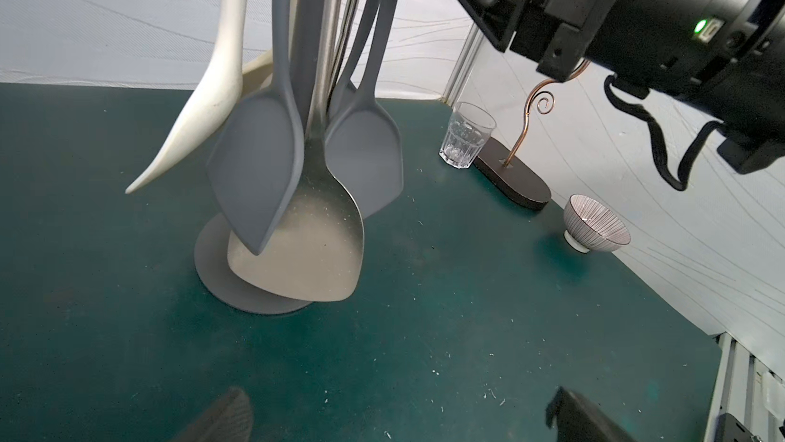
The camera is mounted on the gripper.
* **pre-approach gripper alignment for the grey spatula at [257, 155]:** 10 centimetres left, then 3 centimetres up
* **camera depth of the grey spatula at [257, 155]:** 21 centimetres
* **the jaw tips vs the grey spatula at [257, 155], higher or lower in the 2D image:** lower
